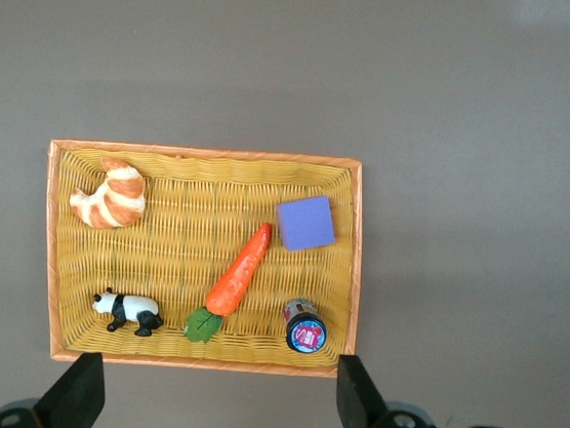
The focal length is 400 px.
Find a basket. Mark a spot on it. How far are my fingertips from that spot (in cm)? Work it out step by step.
Where the fingertips would meet: pixel (220, 378), depth ≈ 16.4 cm
Basket: pixel (208, 197), depth ≈ 55.7 cm
Forward = object depth - fingertip depth = 55.7 - 16.4 = 39.3 cm
Right of the fingertips ≈ -4.1 cm
Down from the fingertips ≈ -10.5 cm
Total distance = sqrt(forward^2 + right^2 + down^2) = sqrt(39.3^2 + (-4.1)^2 + (-10.5)^2) = 40.9 cm
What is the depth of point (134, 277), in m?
0.564
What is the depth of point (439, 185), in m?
0.562
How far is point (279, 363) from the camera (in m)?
0.523
